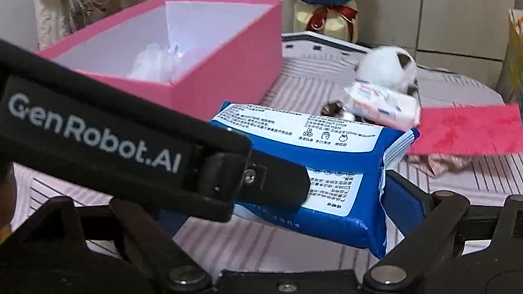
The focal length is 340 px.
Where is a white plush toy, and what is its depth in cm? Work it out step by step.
Position in the image: (389, 67)
Opposite edges: (362, 59), (417, 75)
Size in the image = sqrt((417 - 362)^2 + (75 - 59)^2) = 57 px
Actual size: about 7.1 cm
Depth = focal length * actual size / size in the image = 340 * 7.1 / 57 = 42.4 cm
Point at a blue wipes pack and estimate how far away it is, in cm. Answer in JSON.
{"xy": [346, 156], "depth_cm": 14.2}
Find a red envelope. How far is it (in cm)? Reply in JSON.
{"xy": [470, 129], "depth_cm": 32.3}
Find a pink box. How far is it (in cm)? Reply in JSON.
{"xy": [206, 20], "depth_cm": 51.4}
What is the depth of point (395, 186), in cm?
11.8
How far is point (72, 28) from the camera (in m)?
1.41
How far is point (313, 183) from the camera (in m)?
0.13
